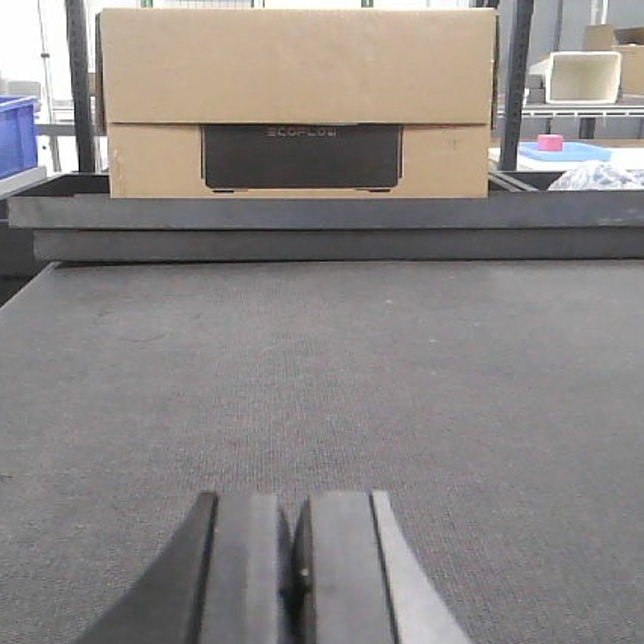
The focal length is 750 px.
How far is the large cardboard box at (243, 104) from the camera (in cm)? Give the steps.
True span ≈ 45.9 cm
Opposite edges: (106, 104), (493, 104)
Span in the image = 493 - 106 = 387 px
Distance from the camera = focal length * true span / span in the image = 750 * 45.9 / 387 = 89.0 cm
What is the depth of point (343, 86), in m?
0.876
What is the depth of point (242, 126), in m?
0.886
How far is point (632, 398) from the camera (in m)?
0.546
